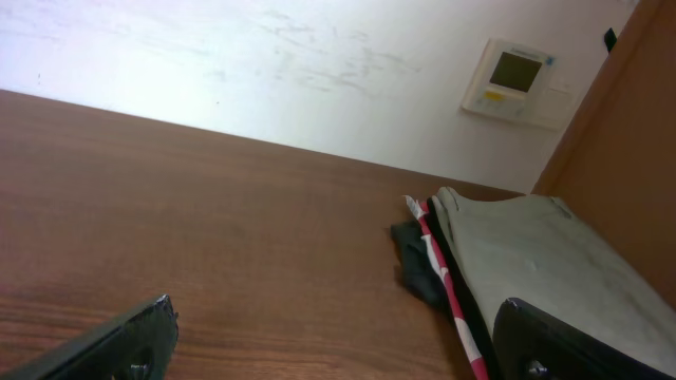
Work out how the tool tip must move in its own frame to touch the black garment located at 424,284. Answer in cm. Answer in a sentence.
Using the gripper's own axes, the move from the fingertips to the black garment located at 424,284 is 9.4 centimetres right, 17.3 centimetres down and 21.9 centimetres forward.
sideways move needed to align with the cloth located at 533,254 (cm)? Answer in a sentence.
I need to move sideways to line up with the cloth located at 533,254, and the move is 24.0 centimetres right.
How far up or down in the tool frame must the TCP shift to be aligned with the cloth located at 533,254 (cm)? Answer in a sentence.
The up/down move of the end effector in its own frame that lines it up with the cloth located at 533,254 is 17.4 centimetres down.
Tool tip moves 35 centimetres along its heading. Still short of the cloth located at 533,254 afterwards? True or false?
False
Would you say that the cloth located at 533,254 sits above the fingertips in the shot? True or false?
True.
